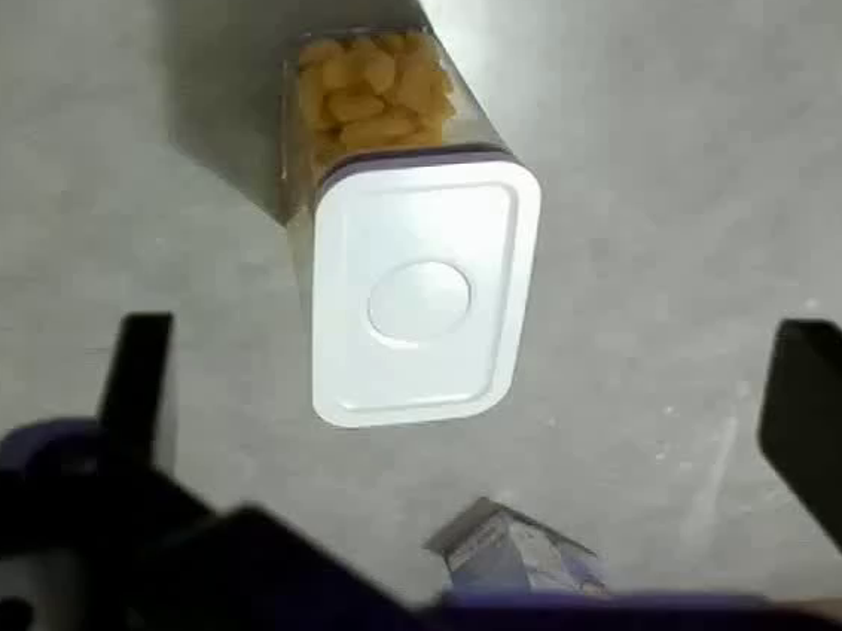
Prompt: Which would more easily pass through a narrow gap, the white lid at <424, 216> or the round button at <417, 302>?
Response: the round button

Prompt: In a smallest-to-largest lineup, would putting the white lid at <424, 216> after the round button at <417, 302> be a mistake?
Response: no

